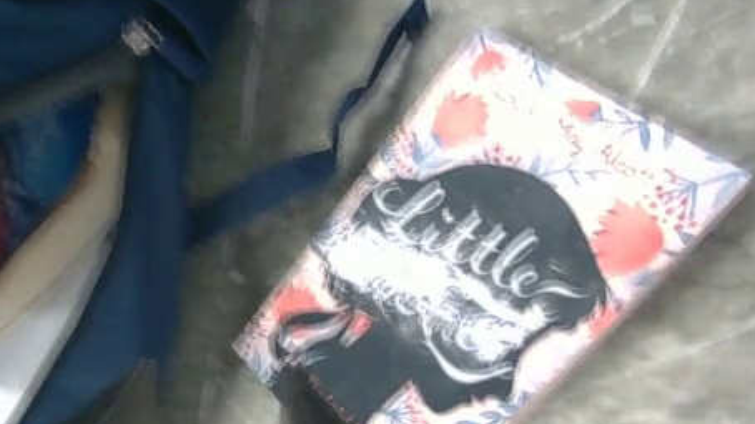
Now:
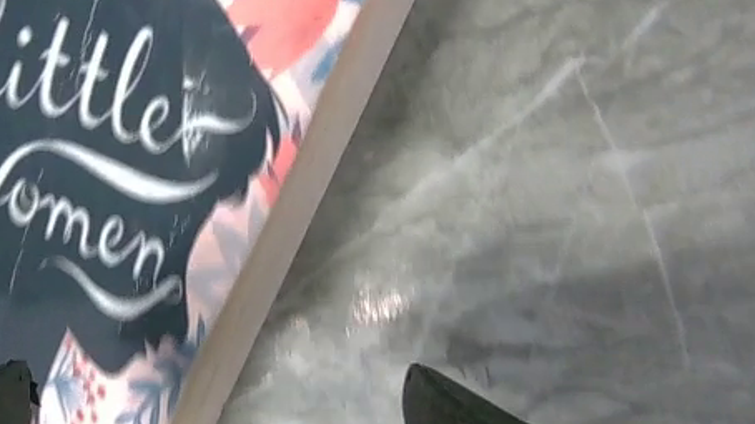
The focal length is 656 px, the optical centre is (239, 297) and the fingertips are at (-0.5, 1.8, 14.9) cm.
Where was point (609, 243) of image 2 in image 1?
out of view
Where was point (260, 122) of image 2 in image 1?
[594, 297]
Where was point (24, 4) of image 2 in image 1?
[454, 203]
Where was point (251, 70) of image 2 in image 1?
[595, 271]
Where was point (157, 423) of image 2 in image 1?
out of view
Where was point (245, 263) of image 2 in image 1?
[566, 365]
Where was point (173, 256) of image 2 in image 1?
[513, 353]
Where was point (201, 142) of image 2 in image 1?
[552, 299]
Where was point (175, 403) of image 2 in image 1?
out of view
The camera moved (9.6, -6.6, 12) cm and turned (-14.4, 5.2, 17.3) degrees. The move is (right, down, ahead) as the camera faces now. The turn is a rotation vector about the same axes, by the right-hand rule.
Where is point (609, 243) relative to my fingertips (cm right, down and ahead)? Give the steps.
Match in image 1: out of view, so can't triangulate
Depth by eye ≈ 13.7 cm
Right of the camera = (x - centre x) × depth / focal length = (609 - 239) × 13.7 / 656 = 7.7 cm
Down from the camera = (y - centre y) × depth / focal length = (243 - 297) × 13.7 / 656 = -1.1 cm
From the fingertips = (right, down, depth) - fingertips = (7.7, -1.1, 13.7) - (-0.5, 1.8, 14.9) = (8.2, -2.9, -1.2) cm
If I closed now, would that point be between the fingertips? no
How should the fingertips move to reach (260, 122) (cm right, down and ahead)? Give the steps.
Match in image 1: (594, 297)
Lens distortion: small
Without the rotation = (594, 297) rotated by (14.4, -5.2, -17.3) degrees = (496, 35)
Disparity in x = 496 - 260 = 236 px
Pixels from centre = 496 - 239 = 257 px
Depth = (focal length × move right - pixels from centre × move ahead) / disparity = (656 × 9.6 - 257 × 12) / 236 = (6297.6 - 3084) / 236 = 3213.6 / 236 = 13.6 cm
Right of the camera = (x - centre x) × depth / focal length = (260 - 239) × 13.6 / 656 = 0.4 cm
Down from the camera = (y - centre y) × depth / focal length = (122 - 297) × 13.6 / 656 = -3.6 cm
From the fingertips = (right, down, depth) - fingertips = (0.4, -3.6, 13.6) - (-0.5, 1.8, 14.9) = (0.9, -5.4, -1.3) cm
If I closed now, would that point be between the fingertips? no
